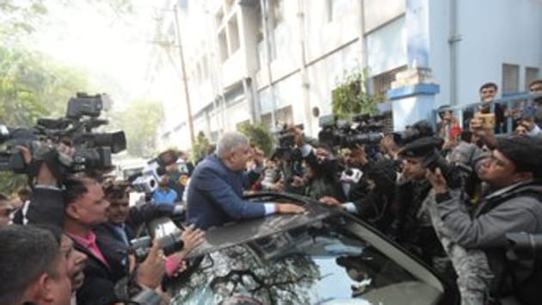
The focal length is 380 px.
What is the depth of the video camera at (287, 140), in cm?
359.4
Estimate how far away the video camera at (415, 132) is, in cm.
231.2
